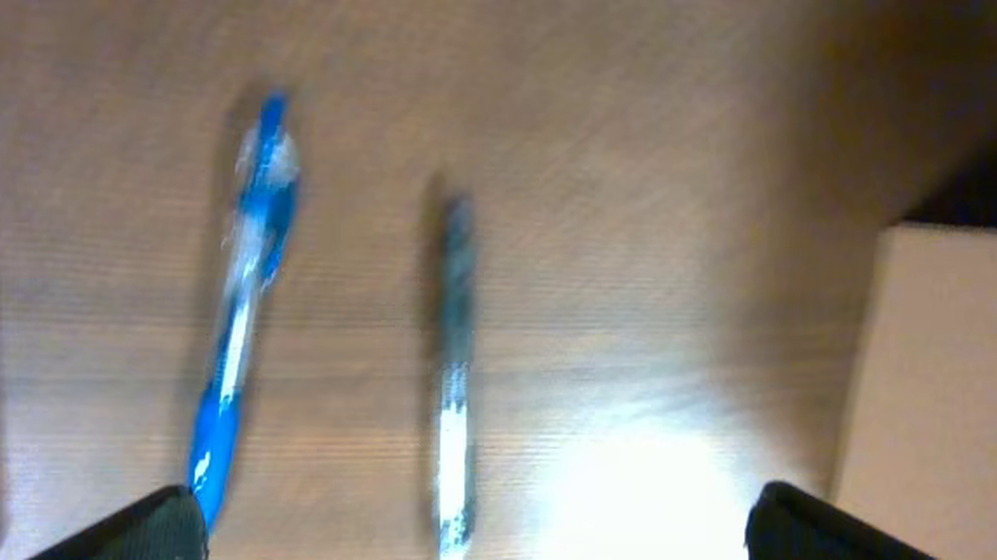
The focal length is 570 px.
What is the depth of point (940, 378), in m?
0.212
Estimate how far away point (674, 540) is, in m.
0.236
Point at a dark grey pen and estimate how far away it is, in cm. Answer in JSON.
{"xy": [458, 246], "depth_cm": 18.1}
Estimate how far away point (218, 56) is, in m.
0.156
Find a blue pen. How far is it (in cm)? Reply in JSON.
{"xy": [268, 153], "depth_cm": 15.8}
